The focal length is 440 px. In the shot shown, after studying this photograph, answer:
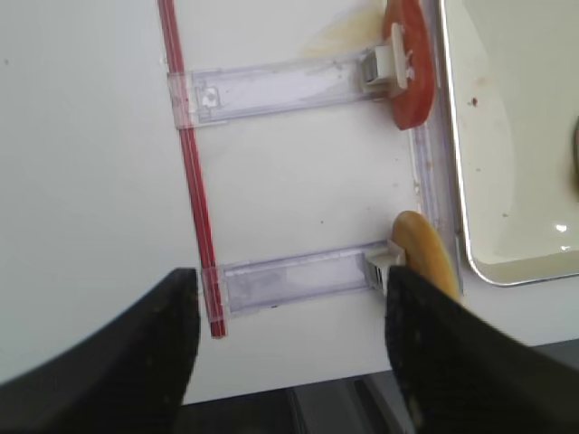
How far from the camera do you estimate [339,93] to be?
1.051ft

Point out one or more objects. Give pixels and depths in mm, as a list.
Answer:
- red strip [188,173]: 319 mm
- white table [82,136]: 313 mm

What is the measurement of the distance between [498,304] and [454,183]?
10.1cm

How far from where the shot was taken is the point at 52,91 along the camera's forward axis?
12.16 inches

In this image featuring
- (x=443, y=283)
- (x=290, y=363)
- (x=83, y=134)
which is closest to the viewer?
(x=443, y=283)

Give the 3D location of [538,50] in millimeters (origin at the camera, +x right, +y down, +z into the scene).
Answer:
(180, -105, 324)

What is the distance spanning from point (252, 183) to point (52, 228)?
0.477 feet

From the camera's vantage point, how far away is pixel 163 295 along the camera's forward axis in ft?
0.32

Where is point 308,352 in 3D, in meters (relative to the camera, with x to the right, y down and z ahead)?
(0.014, 0.119, 0.337)

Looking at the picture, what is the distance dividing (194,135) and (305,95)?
84mm

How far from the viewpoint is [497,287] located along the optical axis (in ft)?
1.11

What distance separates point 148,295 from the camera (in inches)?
3.93

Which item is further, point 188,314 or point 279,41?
point 279,41

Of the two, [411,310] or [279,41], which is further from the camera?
[279,41]

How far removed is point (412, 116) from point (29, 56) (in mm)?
260

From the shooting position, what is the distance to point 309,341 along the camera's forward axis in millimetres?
336

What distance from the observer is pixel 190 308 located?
10.9cm

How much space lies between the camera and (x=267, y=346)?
0.33 metres
